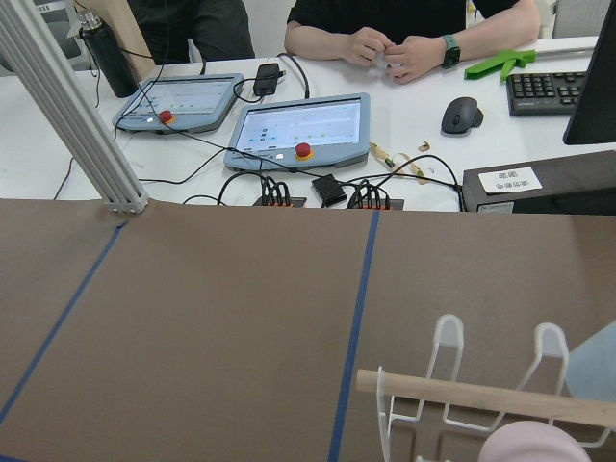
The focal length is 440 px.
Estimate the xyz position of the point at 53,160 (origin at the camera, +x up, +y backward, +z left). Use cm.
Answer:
(16.9, -108.5, 62.4)

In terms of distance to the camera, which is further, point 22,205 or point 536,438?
point 22,205

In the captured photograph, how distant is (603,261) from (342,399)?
0.341 m

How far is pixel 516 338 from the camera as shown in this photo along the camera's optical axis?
470 millimetres

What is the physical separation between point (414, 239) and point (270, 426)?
290 mm

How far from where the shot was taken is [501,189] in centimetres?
66.4

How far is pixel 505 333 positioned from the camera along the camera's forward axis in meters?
0.476

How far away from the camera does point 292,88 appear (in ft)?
3.641

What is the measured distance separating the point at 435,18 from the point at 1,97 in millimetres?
1326

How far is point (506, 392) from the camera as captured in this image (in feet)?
0.879

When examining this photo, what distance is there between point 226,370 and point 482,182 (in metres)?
0.462

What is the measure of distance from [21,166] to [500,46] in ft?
3.871

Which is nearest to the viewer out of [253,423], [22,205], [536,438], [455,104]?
[536,438]

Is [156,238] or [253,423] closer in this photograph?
[253,423]

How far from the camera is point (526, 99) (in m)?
0.883

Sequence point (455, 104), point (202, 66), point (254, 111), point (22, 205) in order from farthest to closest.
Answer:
point (202, 66), point (254, 111), point (455, 104), point (22, 205)

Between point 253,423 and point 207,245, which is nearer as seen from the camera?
point 253,423

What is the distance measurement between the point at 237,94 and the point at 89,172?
0.532 meters

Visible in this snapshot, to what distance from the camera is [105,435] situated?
47.9 centimetres

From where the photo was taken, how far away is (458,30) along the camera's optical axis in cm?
115.8

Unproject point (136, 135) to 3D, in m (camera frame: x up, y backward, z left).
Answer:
(0.232, -1.095, 0.425)

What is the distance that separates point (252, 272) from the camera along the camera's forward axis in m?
0.595

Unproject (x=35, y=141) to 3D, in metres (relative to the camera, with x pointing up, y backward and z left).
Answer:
(0.233, -1.170, 0.722)
